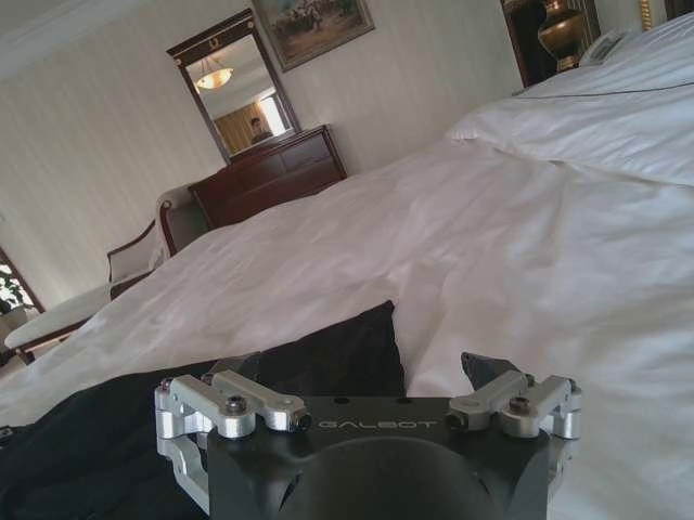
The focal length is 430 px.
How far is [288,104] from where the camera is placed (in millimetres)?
3467

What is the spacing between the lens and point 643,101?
65.7 centimetres

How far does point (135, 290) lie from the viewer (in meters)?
1.207

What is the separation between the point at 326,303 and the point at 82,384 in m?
0.427

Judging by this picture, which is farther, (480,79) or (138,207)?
(138,207)

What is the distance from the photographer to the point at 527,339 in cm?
31.0

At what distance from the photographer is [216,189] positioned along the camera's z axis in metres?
3.267

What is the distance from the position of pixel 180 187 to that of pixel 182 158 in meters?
0.568

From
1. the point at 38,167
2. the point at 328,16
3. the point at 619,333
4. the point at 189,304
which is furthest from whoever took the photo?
the point at 38,167

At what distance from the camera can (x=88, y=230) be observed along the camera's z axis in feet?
12.748

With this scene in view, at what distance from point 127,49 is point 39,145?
1.173 m

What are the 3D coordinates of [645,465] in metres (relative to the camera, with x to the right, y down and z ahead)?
(0.149, 0.099, 0.206)

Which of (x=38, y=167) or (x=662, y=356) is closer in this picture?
(x=662, y=356)

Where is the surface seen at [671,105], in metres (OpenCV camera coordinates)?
(0.440, -0.211, 0.562)

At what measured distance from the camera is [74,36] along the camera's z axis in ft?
11.042

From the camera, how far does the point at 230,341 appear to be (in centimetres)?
57.4

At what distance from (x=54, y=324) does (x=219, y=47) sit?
257.3 centimetres

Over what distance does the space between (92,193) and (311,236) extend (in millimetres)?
3602

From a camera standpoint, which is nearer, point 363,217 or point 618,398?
point 618,398

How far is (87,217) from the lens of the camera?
3849 mm

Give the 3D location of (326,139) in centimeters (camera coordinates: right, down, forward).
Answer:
(-11.1, -91.7, 312.7)

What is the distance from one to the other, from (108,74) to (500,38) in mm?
3166

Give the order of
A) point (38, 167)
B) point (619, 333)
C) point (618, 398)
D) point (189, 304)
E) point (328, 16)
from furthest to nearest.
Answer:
1. point (38, 167)
2. point (328, 16)
3. point (189, 304)
4. point (619, 333)
5. point (618, 398)
